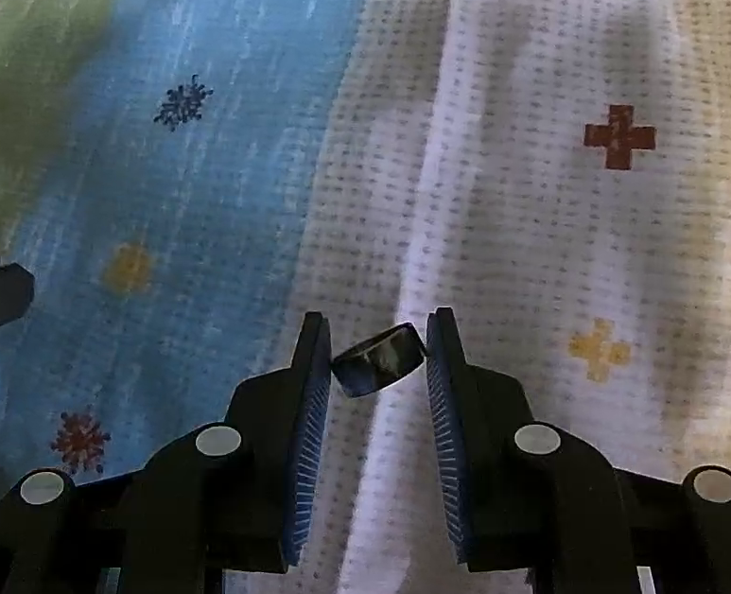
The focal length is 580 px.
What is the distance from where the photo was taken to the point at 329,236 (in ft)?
0.521

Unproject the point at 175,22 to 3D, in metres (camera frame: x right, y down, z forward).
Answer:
(-0.073, -0.100, 0.193)

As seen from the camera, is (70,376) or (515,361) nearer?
(515,361)

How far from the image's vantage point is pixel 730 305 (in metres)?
0.128

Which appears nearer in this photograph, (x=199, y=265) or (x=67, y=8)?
(x=199, y=265)

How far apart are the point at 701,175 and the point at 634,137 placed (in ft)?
0.071

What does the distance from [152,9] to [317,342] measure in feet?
0.538

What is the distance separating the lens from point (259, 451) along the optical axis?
83 mm

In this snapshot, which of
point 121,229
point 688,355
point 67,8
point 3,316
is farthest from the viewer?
point 67,8

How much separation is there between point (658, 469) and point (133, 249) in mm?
164

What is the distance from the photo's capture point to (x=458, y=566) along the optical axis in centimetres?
13.2

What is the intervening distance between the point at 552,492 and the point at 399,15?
0.149 metres

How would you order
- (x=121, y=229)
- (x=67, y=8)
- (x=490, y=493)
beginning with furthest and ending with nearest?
(x=67, y=8) → (x=121, y=229) → (x=490, y=493)

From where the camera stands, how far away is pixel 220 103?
179mm

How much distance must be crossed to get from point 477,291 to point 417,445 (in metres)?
0.042

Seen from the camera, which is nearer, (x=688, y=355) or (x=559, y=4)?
(x=688, y=355)

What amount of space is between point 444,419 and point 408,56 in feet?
0.377

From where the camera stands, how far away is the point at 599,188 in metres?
0.142

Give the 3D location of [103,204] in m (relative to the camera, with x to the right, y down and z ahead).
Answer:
(-0.090, -0.029, 0.183)

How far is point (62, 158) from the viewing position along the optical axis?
0.194m

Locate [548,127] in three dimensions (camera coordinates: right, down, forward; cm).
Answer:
(5.0, -4.5, 14.9)

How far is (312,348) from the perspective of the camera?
0.359ft

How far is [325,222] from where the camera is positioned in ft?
0.524
